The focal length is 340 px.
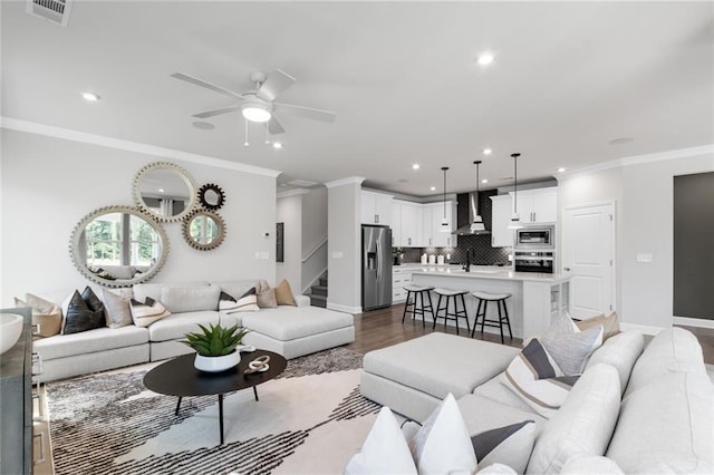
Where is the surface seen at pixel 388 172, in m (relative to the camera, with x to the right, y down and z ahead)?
(0.57, -1.18, 6.06)

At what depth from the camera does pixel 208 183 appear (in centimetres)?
513

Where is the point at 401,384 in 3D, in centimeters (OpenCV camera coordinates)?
(33, 108, 248)

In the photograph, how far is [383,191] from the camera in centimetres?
794

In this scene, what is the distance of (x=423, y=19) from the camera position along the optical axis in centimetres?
202

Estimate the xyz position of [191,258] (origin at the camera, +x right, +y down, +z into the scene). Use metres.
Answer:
(-2.44, 0.30, 4.96)

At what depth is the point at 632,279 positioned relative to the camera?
5.01 meters

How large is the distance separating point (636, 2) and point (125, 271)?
5461 mm

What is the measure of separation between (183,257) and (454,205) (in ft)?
20.1

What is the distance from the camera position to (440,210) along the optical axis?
8.48m

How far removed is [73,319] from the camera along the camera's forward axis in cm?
340

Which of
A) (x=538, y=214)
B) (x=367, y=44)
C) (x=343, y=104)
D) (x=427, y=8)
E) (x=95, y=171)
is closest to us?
(x=427, y=8)

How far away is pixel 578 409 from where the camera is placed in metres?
1.02

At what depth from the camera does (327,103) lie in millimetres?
3170

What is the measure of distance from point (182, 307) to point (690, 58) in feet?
17.9

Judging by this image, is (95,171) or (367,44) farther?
(95,171)

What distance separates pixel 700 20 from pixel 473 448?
9.11 feet

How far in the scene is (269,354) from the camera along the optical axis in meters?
2.87

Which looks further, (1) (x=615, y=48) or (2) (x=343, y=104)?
(2) (x=343, y=104)

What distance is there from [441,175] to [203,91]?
14.7 feet

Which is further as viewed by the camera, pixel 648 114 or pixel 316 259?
pixel 316 259

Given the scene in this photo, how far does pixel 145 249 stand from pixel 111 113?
182 cm

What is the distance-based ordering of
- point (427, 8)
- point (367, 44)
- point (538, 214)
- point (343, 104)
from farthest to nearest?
point (538, 214), point (343, 104), point (367, 44), point (427, 8)
